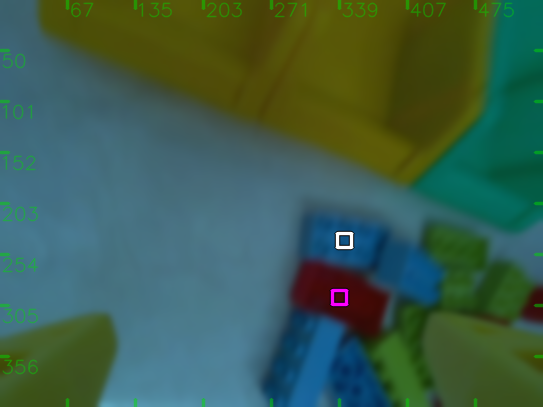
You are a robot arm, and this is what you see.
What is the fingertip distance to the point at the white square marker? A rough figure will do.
roughly 6in
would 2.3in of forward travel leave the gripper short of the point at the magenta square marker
Yes
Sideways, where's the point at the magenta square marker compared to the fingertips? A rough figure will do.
2in right to line up with the point at the magenta square marker.
